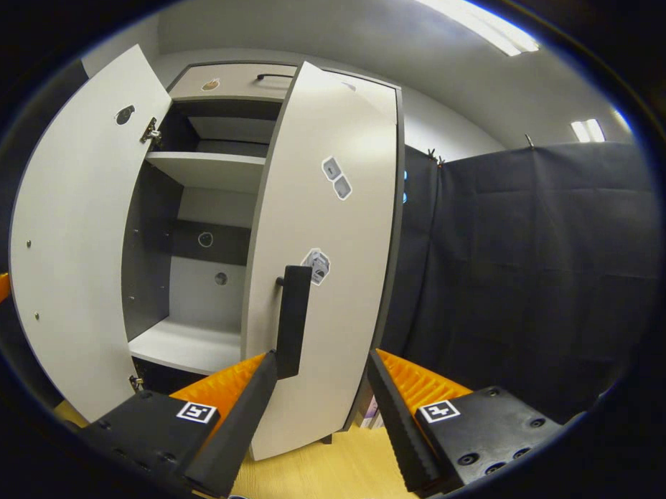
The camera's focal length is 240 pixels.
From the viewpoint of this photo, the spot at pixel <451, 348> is 96.9 centimeters away.
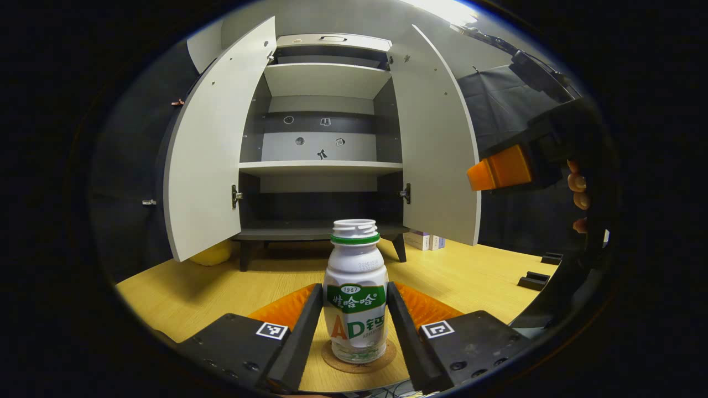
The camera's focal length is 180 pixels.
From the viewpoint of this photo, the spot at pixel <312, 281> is 39.8 centimeters away.
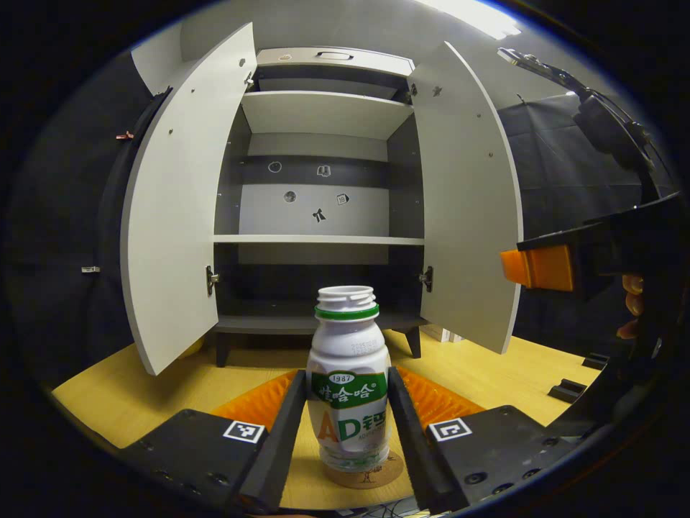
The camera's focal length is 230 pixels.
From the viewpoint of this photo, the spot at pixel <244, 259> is 66.7 centimeters away.
